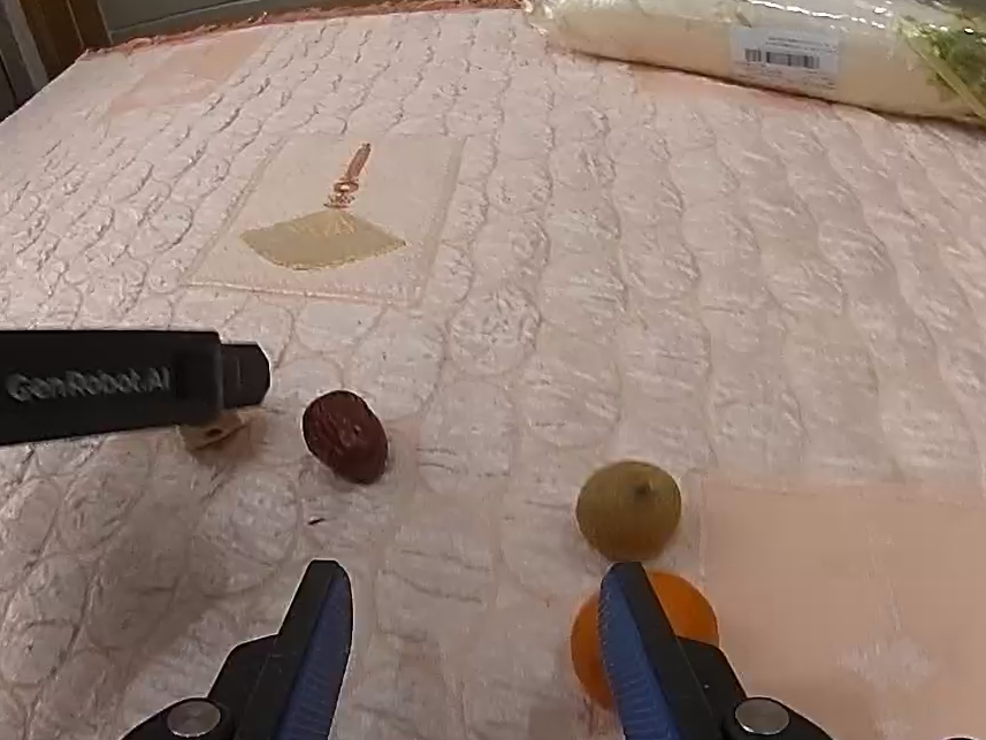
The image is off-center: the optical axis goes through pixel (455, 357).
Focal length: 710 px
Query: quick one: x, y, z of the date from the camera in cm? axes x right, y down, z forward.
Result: (-3.2, 0.9, 19.3)
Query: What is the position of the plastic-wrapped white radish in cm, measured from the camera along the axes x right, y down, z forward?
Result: (17.3, -18.5, 30.8)
